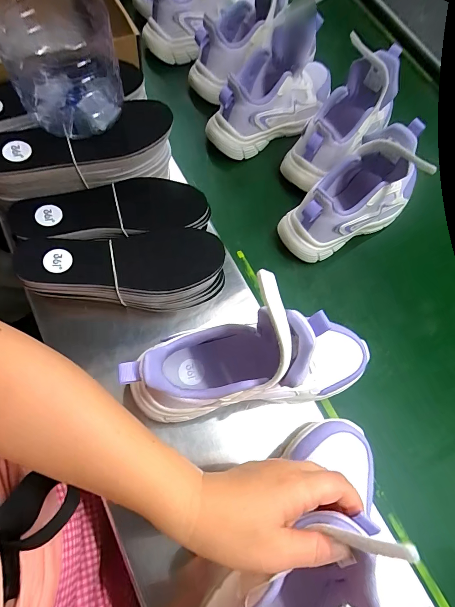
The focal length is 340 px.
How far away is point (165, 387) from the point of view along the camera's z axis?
0.272 m

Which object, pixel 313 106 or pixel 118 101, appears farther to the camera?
pixel 313 106

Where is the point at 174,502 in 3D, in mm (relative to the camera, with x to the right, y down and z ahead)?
(-32, 121, 206)

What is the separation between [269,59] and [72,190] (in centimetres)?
33.4

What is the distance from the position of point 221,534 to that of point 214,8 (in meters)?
0.672

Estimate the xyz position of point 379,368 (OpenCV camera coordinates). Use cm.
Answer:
(19.0, 8.2, 42.2)

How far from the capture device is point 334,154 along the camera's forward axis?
466 mm

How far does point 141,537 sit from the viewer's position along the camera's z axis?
404 millimetres

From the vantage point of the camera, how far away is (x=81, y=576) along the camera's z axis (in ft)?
1.090

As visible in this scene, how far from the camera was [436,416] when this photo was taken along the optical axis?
408mm

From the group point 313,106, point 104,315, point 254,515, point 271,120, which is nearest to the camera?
point 254,515

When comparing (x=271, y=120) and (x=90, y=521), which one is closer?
(x=90, y=521)

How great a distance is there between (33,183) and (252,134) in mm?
297

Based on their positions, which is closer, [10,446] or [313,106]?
[10,446]

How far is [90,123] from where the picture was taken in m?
0.355

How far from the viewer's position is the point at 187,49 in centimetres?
53.5

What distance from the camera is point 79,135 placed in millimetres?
357

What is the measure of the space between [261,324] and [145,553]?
320 mm

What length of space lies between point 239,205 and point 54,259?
282 mm

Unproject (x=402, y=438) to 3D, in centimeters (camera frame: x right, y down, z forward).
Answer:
(20.6, 15.9, 39.7)

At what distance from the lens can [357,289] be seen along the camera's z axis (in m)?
0.476

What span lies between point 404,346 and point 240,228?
0.280m

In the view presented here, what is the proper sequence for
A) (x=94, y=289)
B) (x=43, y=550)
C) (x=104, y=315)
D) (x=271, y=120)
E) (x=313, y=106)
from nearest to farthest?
1. (x=43, y=550)
2. (x=94, y=289)
3. (x=104, y=315)
4. (x=271, y=120)
5. (x=313, y=106)
